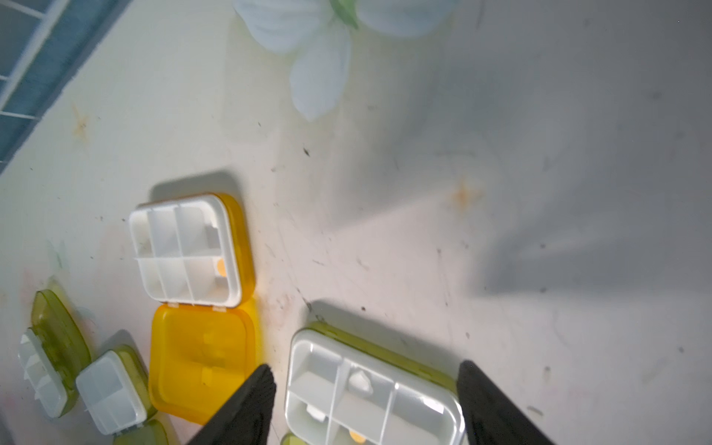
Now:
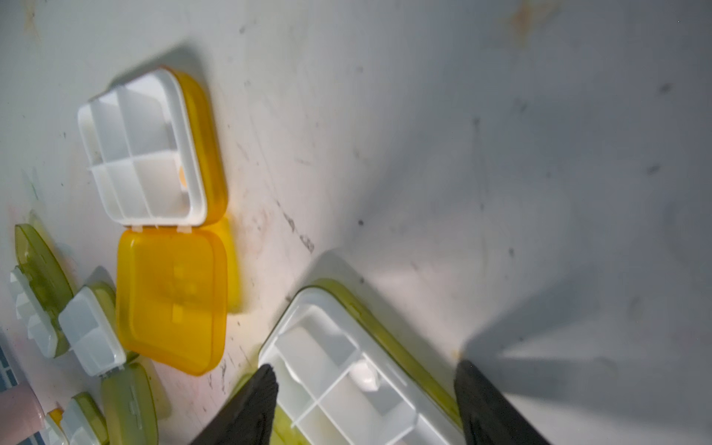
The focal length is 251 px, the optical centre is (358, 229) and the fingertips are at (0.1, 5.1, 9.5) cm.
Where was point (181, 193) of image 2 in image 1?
[215, 278]
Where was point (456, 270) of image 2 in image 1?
[433, 345]
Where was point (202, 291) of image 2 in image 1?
[229, 356]
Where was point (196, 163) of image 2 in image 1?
[234, 261]
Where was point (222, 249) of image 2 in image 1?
[250, 323]
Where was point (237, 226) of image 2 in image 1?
[262, 304]
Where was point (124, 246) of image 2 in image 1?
[158, 318]
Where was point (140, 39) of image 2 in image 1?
[185, 160]
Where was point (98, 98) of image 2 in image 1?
[151, 207]
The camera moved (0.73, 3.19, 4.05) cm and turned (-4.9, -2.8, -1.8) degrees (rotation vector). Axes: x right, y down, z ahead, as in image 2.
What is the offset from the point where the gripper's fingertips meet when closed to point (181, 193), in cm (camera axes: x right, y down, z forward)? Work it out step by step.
In image 1: (215, 278)
Lens distortion: small, but non-square pixels can throw off triangulation
Depth ≈ 12.5 cm
Right of the camera = (x − centre x) × depth / focal length = (181 − 358) × 12.5 / 251 = -8.8 cm
Down from the camera = (y − centre y) × depth / focal length = (193 − 229) × 12.5 / 251 = -1.8 cm
From the fingertips = (right, down, depth) − fingertips = (-8.8, -1.8, 12.5) − (0.1, 5.1, 9.5) = (-8.9, -6.9, 3.0) cm
Is that point where the fingertips would close? no
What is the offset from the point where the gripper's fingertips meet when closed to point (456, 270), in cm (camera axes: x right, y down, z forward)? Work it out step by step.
In image 1: (433, 345)
Lens distortion: small, but non-square pixels can throw off triangulation
Depth ≈ 9.1 cm
Right of the camera = (x − centre x) × depth / focal length = (456 − 358) × 9.1 / 251 = 3.6 cm
Down from the camera = (y − centre y) × depth / focal length = (270 − 229) × 9.1 / 251 = 1.5 cm
From the fingertips = (right, down, depth) − fingertips = (3.6, 1.5, 9.1) − (0.1, 5.1, 9.5) = (3.5, -3.6, -0.4) cm
Is that point where the fingertips would close? no
